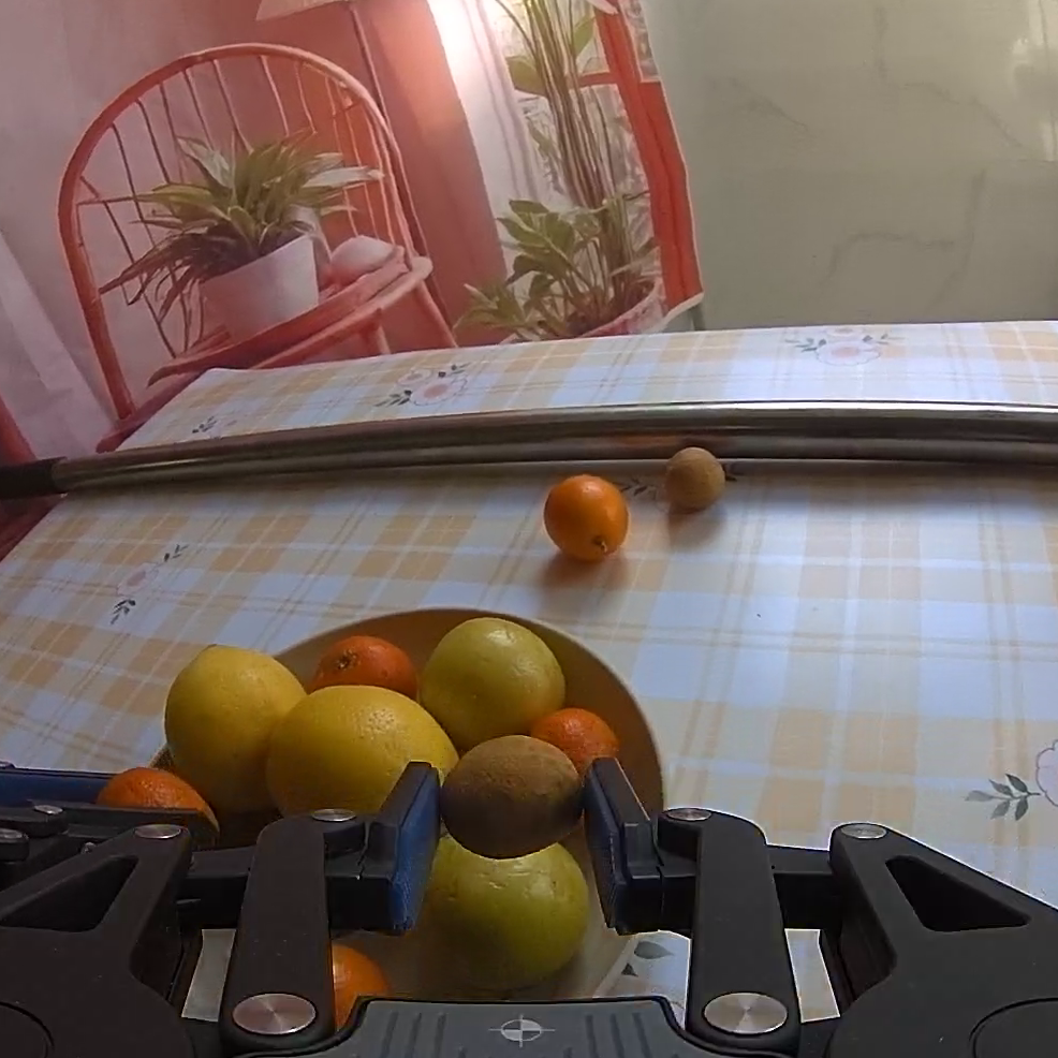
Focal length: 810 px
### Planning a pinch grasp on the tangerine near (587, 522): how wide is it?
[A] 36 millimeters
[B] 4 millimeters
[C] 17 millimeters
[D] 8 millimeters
A

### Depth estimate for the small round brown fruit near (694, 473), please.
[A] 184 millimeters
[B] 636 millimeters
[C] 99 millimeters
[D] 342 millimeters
D

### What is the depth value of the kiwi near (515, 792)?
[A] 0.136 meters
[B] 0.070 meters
A

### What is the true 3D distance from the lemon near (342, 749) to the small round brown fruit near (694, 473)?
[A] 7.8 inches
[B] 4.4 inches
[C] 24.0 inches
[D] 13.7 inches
A

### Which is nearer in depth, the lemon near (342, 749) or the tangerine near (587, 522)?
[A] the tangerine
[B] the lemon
B

